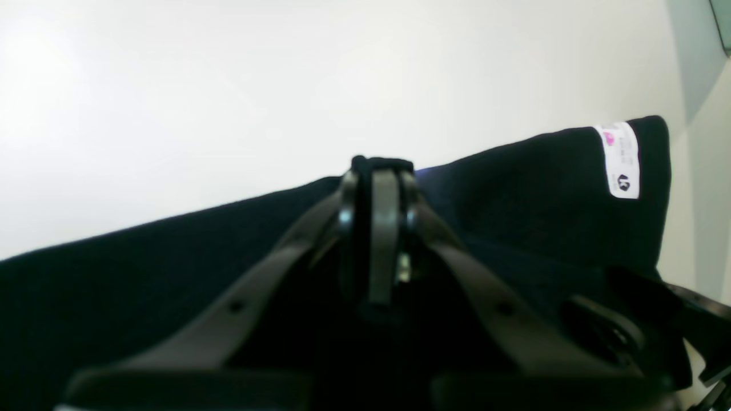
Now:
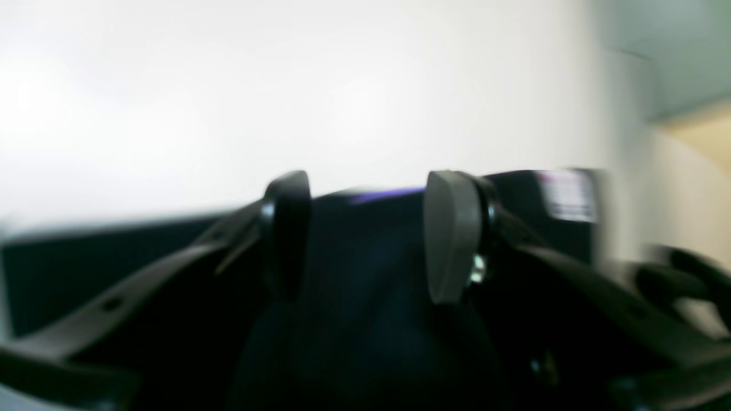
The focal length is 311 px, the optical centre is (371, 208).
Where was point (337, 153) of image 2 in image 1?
[235, 129]
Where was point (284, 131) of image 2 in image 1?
[142, 106]
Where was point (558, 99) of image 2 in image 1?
[590, 0]
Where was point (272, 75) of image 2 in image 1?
[112, 20]
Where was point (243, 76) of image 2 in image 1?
[63, 29]
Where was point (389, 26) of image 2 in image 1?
out of view
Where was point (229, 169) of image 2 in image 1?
[61, 178]
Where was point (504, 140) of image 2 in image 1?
[504, 73]
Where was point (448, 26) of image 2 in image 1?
out of view
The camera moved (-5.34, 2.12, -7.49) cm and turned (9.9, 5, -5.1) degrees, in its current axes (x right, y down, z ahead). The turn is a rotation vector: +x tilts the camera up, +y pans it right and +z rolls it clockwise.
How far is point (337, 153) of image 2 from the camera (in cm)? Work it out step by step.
In image 1: (235, 129)
Lens distortion: small
Corrected for the turn = (235, 129) rotated by (-9.9, -5, 5.1) degrees = (212, 169)
Parallax in x = 212 − 337 = -125 px
Pixels from centre = 212 − 371 = -159 px
Depth = (focal length × move right − pixels from centre × move ahead) / parallax = (311 × (-5.34) − (-159) × (-7.49)) / (-125) = (-1660.74 − 1190.91) / (-125) = -2851.65 / (-125) = 22.8 cm
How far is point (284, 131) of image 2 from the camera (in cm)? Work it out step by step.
In image 1: (142, 106)
Lens distortion: small
Corrected for the turn = (142, 106) rotated by (-9.9, -5, 5.1) degrees = (118, 137)
Parallax in x = 118 − 284 = -166 px
Pixels from centre = 118 − 371 = -253 px
Depth = (focal length × move right − pixels from centre × move ahead) / parallax = (311 × (-5.34) − (-253) × (-7.49)) / (-166) = (-1660.74 − 1894.97) / (-166) = -3555.71 / (-166) = 21.4 cm
